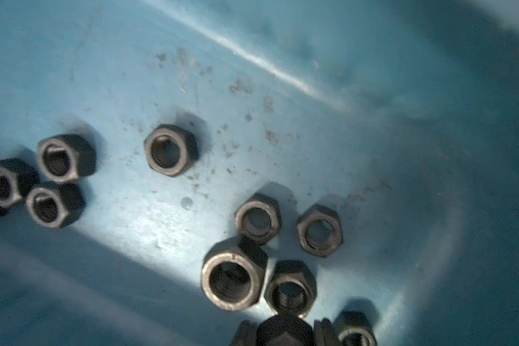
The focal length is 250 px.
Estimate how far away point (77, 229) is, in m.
0.12
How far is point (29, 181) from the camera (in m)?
0.11
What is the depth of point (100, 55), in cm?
10.1
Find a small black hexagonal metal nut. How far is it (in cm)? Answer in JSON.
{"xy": [56, 203], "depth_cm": 11.4}
